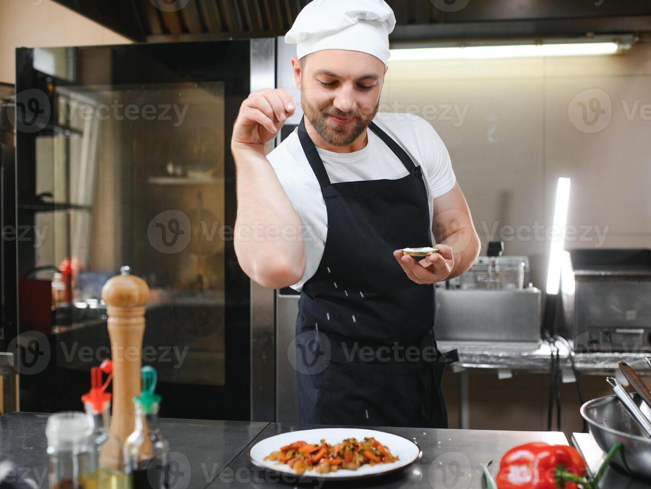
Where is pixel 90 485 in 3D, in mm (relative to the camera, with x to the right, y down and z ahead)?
(-300, 308, 802)

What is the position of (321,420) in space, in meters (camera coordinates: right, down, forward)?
(-0.01, 0.45, 1.59)

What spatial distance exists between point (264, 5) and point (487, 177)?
4.43ft

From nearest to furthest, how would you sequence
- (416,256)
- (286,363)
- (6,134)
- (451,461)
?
(451,461), (416,256), (286,363), (6,134)

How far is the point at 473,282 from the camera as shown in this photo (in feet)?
8.70

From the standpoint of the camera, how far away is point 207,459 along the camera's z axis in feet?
3.65

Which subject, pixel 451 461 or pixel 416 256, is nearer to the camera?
pixel 451 461

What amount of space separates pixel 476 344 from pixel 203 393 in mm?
1114

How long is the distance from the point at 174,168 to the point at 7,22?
1.94 metres

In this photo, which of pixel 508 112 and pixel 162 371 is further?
pixel 508 112

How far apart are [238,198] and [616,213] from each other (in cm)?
217

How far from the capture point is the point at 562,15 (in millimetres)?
2504

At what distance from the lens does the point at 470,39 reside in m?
2.87

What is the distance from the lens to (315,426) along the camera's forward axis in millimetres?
1293

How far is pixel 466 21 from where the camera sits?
99.6 inches

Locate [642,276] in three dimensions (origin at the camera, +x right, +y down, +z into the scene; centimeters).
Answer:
(125, 13, 241)

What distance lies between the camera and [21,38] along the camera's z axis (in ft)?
11.7

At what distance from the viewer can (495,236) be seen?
310 centimetres

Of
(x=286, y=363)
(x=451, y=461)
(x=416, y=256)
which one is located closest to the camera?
(x=451, y=461)

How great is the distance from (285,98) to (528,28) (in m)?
1.72

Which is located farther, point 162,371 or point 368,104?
point 162,371

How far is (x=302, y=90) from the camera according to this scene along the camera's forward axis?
5.56 feet

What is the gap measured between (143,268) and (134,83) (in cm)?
71
